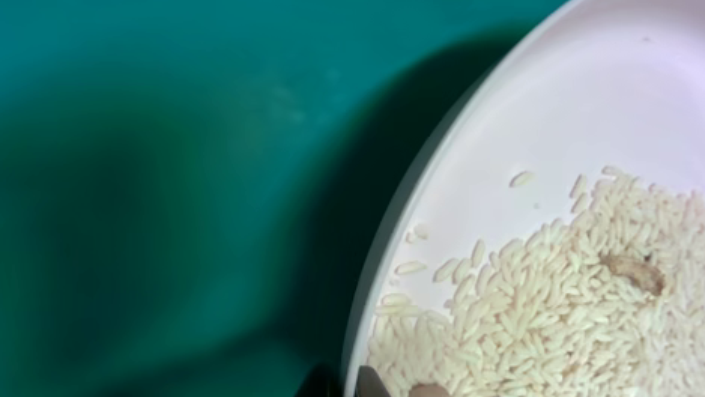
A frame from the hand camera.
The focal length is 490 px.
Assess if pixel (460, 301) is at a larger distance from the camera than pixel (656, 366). no
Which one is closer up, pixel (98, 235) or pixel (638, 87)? pixel (98, 235)
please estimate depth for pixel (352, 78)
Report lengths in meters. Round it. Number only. 0.13
